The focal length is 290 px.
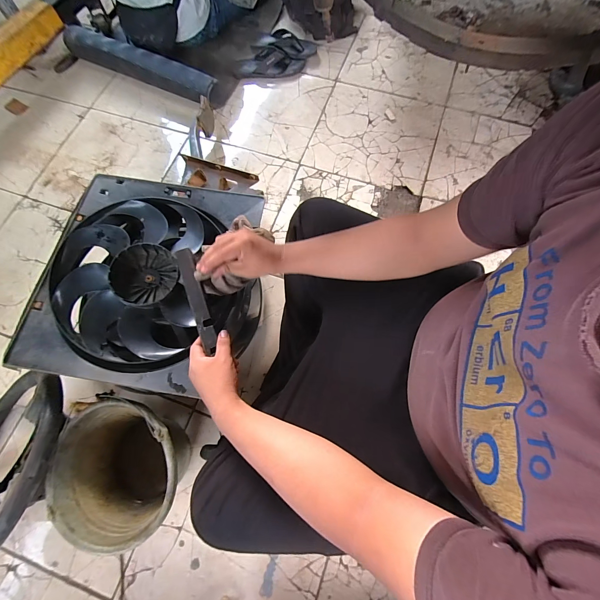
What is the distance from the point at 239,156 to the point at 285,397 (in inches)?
32.00

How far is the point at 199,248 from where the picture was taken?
644 millimetres

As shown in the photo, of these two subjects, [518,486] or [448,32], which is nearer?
[518,486]

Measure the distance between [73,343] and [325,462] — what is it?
0.520 m

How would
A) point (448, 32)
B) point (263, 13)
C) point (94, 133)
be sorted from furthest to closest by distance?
point (263, 13) → point (94, 133) → point (448, 32)

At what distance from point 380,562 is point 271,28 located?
5.080 ft

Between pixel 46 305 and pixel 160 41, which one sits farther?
pixel 160 41

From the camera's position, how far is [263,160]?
0.961 metres

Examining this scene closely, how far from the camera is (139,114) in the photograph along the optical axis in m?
1.018

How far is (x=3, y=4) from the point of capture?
3.118 feet

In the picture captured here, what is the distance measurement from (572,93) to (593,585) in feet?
4.144

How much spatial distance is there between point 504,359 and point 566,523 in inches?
5.13

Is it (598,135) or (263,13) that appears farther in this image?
(263,13)

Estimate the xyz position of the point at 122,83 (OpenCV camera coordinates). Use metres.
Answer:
(-0.630, -0.764, 1.045)

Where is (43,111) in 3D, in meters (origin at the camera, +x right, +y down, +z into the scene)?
(-0.863, -0.632, 0.993)

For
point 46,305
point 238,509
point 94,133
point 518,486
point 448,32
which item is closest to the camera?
point 518,486

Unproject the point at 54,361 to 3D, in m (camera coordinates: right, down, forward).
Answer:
(-0.458, 0.116, 0.541)

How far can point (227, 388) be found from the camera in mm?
451

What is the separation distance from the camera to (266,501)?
41.8 cm

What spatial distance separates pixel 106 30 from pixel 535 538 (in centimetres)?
171.9

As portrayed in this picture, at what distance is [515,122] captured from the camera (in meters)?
0.919

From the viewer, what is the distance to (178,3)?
3.170ft

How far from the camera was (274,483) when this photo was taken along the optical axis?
0.383 metres
